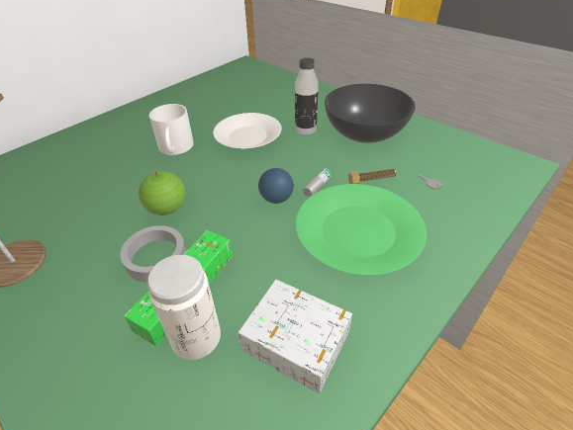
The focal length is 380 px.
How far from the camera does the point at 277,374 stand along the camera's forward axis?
0.467 m

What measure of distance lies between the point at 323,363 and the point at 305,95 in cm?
55.4

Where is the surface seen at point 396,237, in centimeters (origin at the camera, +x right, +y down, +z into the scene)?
(17.6, 3.6, 62.1)

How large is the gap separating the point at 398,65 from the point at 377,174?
38.6 centimetres

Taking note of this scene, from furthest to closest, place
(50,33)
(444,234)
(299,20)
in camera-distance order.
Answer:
1. (299,20)
2. (50,33)
3. (444,234)

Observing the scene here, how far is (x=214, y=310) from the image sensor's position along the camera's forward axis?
1.510 ft

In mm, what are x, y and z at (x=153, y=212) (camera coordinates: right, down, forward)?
(-226, -5, 645)

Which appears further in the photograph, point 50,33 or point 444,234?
point 50,33

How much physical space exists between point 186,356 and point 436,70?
81.0 centimetres

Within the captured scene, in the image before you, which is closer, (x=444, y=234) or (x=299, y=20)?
(x=444, y=234)

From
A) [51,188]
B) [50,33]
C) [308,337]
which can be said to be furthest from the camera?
[50,33]

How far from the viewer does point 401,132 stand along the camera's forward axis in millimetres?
858

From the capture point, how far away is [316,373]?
42.2 centimetres

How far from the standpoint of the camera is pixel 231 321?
20.47 inches

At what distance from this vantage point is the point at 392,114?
868 mm

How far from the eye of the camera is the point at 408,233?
0.618 metres

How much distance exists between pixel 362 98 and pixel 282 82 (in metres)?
0.273

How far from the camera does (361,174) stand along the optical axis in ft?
2.361

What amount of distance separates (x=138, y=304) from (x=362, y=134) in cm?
52.2

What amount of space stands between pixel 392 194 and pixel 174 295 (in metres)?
0.432

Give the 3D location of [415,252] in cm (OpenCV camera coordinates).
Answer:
(19.3, 5.6, 58.1)

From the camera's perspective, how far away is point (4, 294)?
558 millimetres
